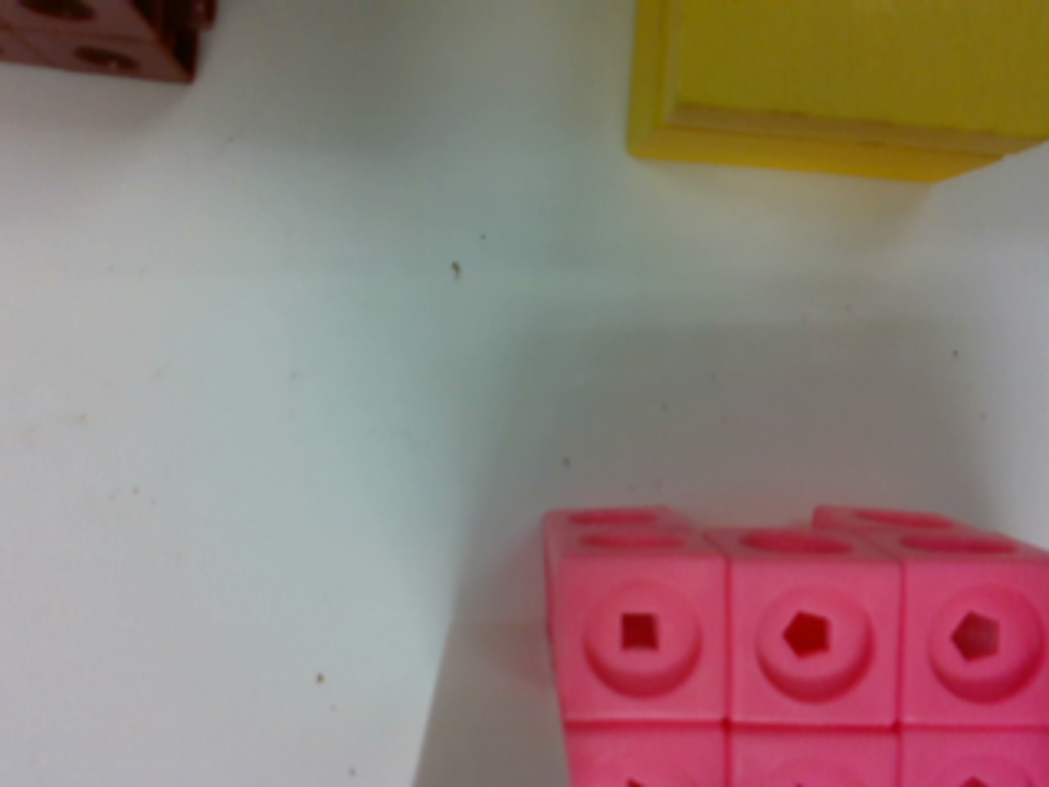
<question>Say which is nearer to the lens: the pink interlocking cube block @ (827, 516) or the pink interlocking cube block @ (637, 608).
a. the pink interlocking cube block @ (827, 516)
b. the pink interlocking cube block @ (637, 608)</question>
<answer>b.</answer>
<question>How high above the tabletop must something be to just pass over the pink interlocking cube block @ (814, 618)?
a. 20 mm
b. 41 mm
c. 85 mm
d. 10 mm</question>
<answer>b.</answer>
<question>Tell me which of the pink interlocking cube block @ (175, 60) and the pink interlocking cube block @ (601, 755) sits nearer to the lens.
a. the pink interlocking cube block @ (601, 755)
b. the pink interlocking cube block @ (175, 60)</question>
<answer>a.</answer>
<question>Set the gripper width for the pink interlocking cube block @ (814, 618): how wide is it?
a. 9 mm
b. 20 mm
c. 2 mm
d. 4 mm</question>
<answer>b.</answer>
